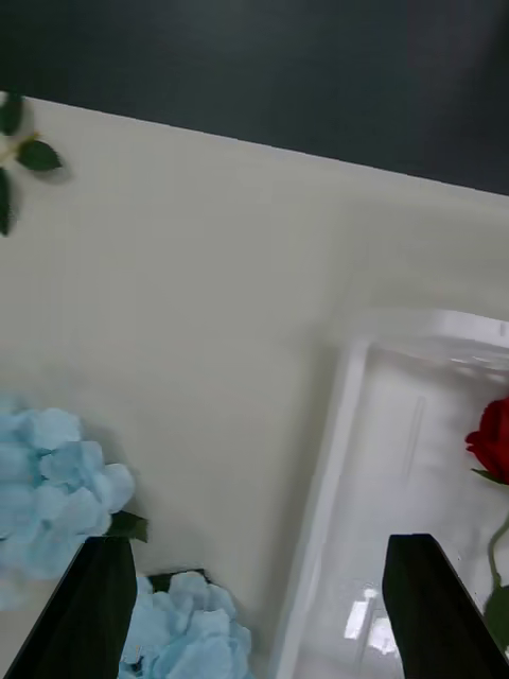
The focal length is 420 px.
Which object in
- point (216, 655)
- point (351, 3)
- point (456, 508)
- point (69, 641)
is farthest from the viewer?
point (351, 3)

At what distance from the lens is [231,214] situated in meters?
0.355

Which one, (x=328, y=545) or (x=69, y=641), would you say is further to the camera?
(x=328, y=545)

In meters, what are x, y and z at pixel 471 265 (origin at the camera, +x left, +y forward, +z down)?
(-0.184, 0.343, -0.062)

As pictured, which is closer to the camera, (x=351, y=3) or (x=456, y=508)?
(x=456, y=508)

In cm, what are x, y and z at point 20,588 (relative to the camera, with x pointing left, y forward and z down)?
(16.0, 28.8, 17.3)

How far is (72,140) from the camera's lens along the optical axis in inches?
14.24

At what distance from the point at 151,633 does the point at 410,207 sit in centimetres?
38.7

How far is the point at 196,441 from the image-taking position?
14.26 inches

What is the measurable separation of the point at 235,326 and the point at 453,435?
202 millimetres

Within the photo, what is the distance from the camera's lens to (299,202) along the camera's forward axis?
1.152 ft

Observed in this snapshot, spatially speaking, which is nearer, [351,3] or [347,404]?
[347,404]

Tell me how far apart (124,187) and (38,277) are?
0.110 meters

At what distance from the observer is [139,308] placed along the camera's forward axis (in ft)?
1.190

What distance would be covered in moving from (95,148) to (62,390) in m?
0.216

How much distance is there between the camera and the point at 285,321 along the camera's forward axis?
35.5 centimetres

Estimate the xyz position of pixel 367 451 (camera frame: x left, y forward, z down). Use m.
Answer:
(-0.099, 0.349, 0.093)

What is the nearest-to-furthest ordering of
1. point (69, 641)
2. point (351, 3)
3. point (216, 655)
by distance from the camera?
point (69, 641) < point (216, 655) < point (351, 3)

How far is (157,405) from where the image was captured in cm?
36.4

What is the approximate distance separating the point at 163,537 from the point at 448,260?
1.118 ft

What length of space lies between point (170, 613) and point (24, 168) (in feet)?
1.275

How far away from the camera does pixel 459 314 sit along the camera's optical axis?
0.333 meters

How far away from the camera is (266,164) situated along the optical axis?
35.2 cm
